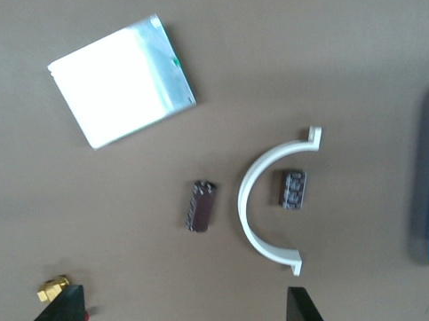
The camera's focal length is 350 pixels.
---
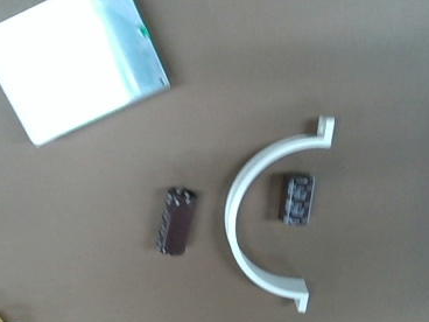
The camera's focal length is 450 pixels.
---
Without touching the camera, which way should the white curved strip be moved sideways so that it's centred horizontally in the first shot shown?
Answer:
left
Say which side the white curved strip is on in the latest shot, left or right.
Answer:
right
